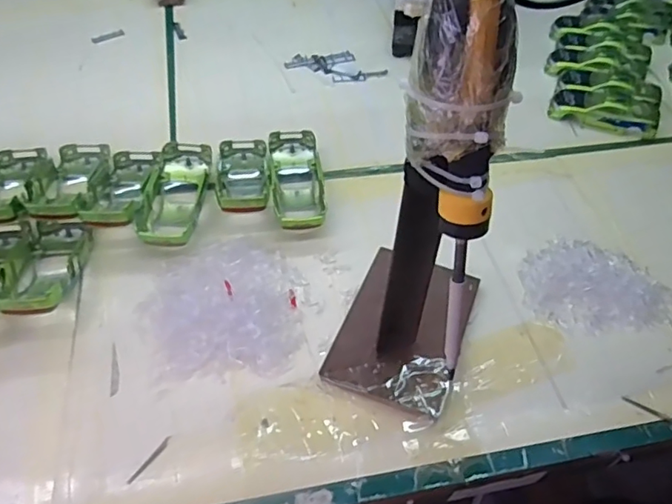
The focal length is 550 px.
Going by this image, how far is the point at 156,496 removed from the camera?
1.273 feet

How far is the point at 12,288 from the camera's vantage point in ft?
1.524

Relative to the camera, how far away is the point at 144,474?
0.398m

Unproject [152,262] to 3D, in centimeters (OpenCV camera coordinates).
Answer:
(-17.2, 1.0, 51.6)

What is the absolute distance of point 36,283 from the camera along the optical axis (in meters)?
0.489

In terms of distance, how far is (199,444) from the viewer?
0.413m

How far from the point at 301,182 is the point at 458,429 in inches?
11.86

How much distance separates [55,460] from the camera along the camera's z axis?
403 mm

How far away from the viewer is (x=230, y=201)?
1.697 feet

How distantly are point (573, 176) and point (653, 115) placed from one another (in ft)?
0.488

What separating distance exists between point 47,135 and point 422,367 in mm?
482

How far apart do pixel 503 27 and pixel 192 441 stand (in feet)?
1.148

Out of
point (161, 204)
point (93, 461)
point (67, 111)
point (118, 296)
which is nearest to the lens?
point (93, 461)

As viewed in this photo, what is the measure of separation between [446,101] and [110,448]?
34.7cm

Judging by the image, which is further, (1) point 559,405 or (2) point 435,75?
(1) point 559,405

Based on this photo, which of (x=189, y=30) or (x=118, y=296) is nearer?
(x=118, y=296)

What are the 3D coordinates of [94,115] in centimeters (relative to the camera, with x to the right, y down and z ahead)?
(-28.3, -15.9, 64.3)

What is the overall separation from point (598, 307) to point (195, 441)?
1.192 ft

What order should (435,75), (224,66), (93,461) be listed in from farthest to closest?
(224,66) → (93,461) → (435,75)

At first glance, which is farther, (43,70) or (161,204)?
(43,70)

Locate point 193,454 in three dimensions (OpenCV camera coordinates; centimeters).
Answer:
(-10.6, 15.1, 40.8)

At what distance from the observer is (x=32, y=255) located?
0.504 meters

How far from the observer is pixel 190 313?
0.472 metres
